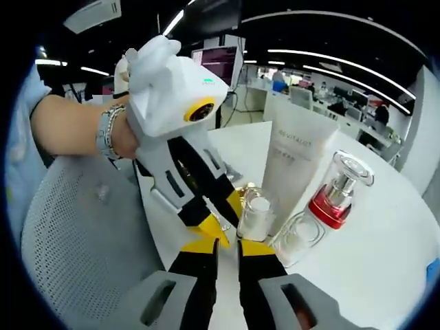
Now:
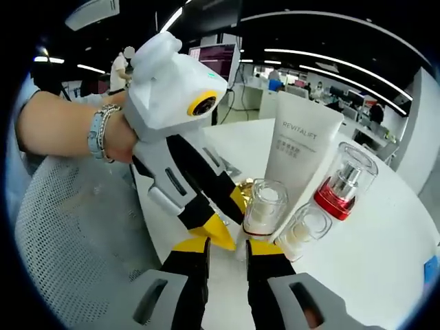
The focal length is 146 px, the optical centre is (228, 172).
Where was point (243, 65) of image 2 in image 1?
[247, 66]
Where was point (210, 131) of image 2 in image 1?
[213, 134]
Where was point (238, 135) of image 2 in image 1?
[240, 138]
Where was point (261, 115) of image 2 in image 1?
[265, 117]
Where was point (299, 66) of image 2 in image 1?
[303, 66]
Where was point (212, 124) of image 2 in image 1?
[216, 126]
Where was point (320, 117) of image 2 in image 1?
[315, 125]
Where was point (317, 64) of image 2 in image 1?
[320, 64]
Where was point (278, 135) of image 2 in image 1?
[275, 144]
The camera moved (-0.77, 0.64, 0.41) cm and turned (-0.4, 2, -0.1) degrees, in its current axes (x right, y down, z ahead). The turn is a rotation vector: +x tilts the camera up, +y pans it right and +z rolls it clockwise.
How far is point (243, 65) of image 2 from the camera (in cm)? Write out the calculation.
Same point in image 1: (247, 66)
Lens distortion: too large to triangulate
Depth by eye ≈ 403.7 cm
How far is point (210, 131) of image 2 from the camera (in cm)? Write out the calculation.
Same point in image 1: (213, 134)
Lens distortion: small
Without the rotation = (213, 134) rotated by (0.4, -2, 0.1) degrees = (208, 133)
Parallax in x = 208 - 210 = -2 px, too small to triangulate
Depth by eye ≈ 48.8 cm
